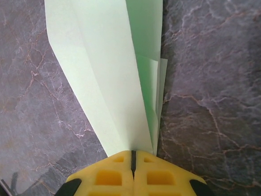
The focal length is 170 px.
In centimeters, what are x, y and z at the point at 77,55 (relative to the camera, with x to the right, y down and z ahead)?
(-3.2, -2.6, 10.6)

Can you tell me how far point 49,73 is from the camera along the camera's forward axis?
13.8 centimetres

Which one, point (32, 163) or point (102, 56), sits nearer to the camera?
point (102, 56)

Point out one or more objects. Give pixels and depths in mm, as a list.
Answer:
- folded pale green paper sheet (107, 55): 88 mm

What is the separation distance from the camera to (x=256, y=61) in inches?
2.04

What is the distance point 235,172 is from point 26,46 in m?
0.176

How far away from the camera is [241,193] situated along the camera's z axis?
6.4 centimetres

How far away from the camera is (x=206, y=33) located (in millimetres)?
59

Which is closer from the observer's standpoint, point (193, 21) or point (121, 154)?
point (193, 21)

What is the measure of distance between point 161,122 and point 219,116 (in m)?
0.025

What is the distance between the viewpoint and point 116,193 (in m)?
0.058

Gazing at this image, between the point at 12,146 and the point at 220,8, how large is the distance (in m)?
0.305

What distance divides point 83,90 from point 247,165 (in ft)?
0.301

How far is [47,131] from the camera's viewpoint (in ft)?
0.541

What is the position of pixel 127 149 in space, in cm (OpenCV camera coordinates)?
(-0.1, 2.8, 9.6)

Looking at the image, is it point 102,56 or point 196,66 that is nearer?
point 196,66

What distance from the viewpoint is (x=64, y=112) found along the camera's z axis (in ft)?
0.448

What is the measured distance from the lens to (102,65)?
0.092 metres
